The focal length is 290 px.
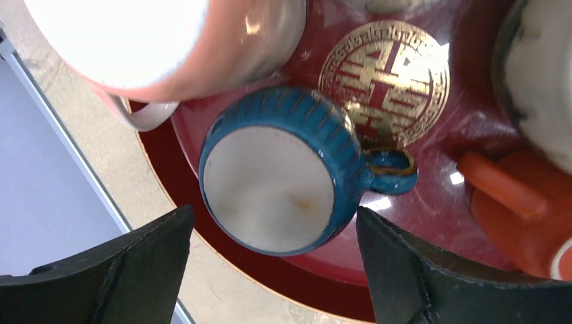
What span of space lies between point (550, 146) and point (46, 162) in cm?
35.4

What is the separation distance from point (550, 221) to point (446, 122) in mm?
65

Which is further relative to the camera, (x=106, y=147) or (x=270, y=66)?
(x=106, y=147)

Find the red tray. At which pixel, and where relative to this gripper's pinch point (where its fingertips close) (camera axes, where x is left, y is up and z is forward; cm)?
(465, 121), offset (-10.3, 4.7, 0.7)

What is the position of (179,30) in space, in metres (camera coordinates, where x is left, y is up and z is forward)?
(0.032, 0.039, 0.082)

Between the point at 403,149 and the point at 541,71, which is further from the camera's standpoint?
the point at 403,149

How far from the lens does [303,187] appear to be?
12.2 centimetres

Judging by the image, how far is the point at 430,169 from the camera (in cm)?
17.0

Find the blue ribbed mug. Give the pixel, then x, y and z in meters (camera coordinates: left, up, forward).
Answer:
(276, 182), at (0.006, -0.008, 0.124)

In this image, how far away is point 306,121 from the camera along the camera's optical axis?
0.382 feet

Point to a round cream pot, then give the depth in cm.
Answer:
[539,74], 9.2 cm

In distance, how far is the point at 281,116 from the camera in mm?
117

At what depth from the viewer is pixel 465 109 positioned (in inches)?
6.05

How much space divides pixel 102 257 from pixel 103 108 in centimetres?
17.6

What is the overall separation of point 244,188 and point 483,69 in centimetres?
13.3

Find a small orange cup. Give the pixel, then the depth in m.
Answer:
[519, 216], 0.130 m

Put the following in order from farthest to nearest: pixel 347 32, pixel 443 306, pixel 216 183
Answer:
pixel 347 32
pixel 216 183
pixel 443 306

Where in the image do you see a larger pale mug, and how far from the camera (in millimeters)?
(168, 40), 85 millimeters

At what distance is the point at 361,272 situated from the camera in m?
0.208

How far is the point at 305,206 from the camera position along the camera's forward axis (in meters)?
0.125

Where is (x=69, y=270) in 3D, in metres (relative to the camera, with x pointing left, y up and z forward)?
(0.054, -0.026, 0.069)

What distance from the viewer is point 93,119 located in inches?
8.79
